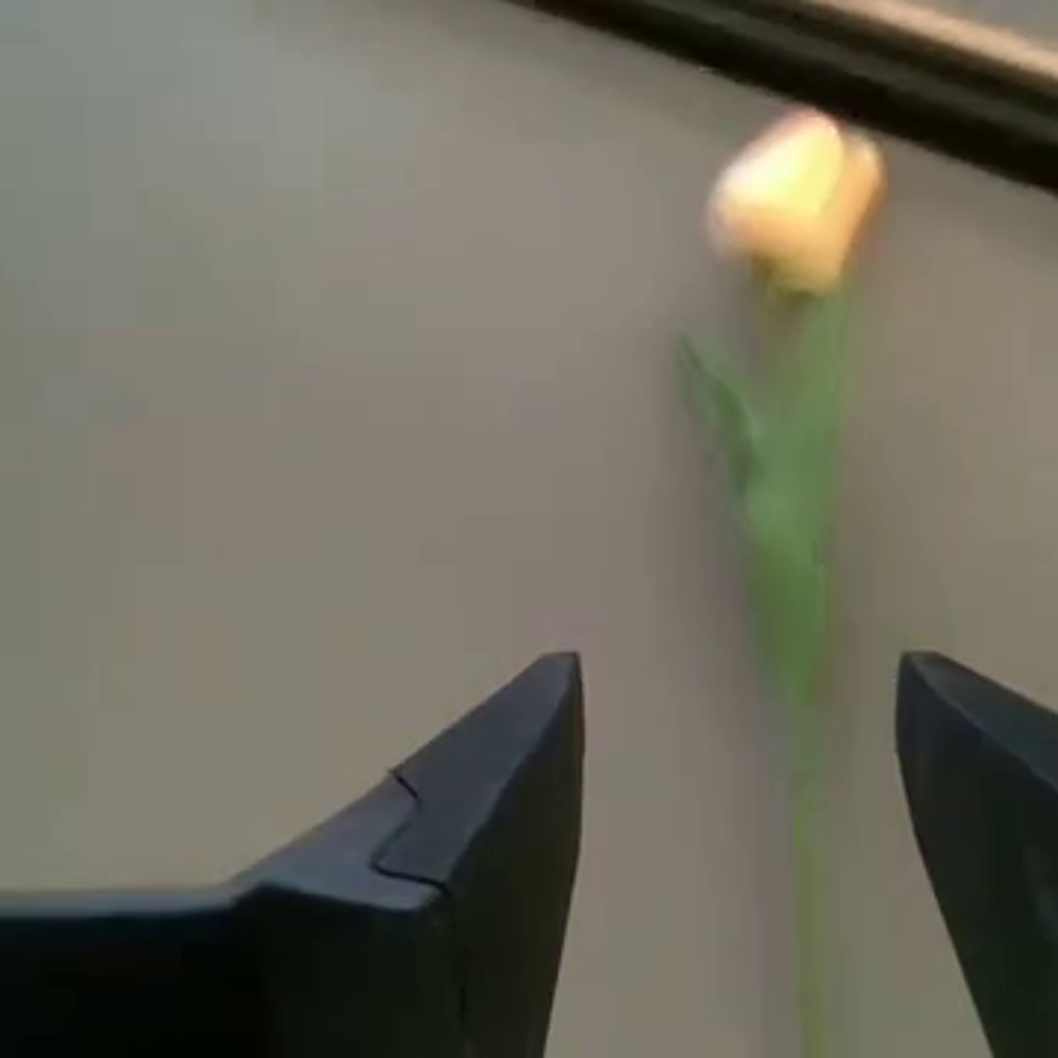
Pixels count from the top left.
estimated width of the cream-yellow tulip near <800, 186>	36 millimeters.
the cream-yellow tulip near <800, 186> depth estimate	230 millimeters.
